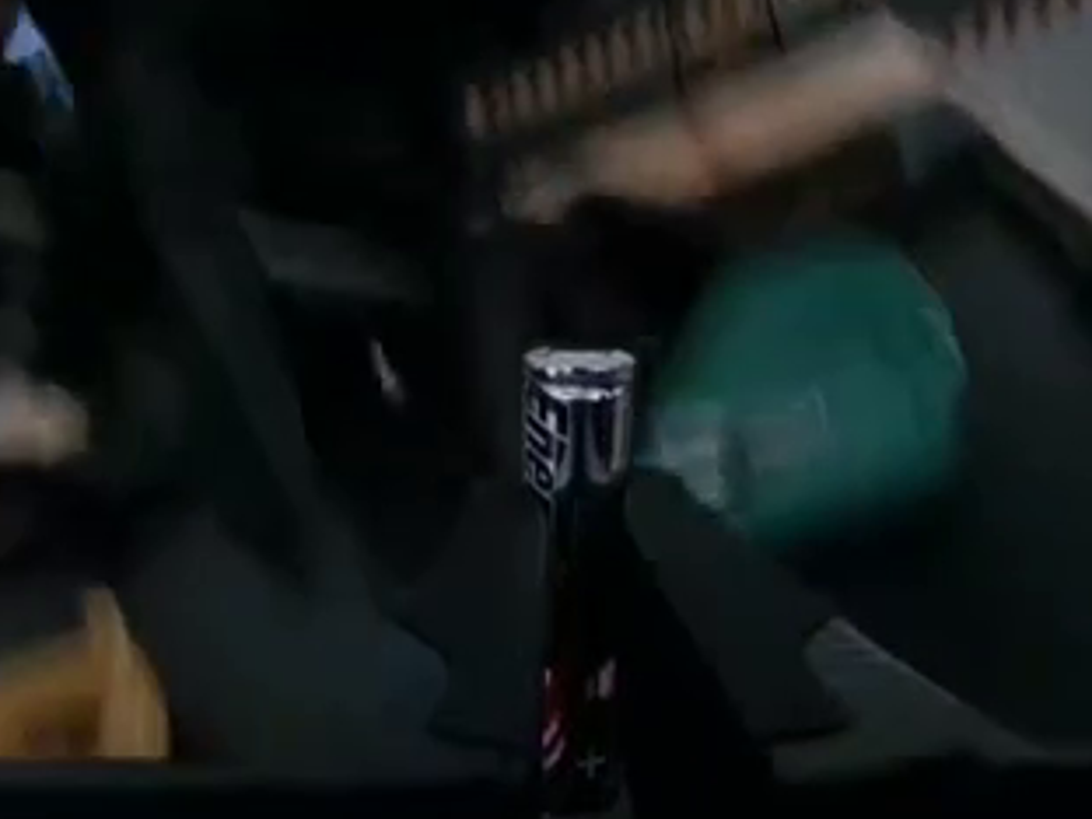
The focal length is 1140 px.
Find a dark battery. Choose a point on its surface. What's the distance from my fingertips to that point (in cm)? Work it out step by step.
Where the fingertips would meet: pixel (556, 522), depth ≈ 10.9 cm
Dark battery: pixel (572, 376), depth ≈ 9.5 cm
Ahead = object depth - fingertip depth = 9.5 - 10.9 = -1.4 cm
Right of the fingertips ≈ 0.0 cm
Down from the fingertips ≈ -1.4 cm
Total distance = √(ahead² + right² + down²) = √((-1.4)² + 0.0² + (-1.4)²) = 2.0 cm
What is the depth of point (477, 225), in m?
0.224
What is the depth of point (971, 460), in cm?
46.0
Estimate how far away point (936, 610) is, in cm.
41.5
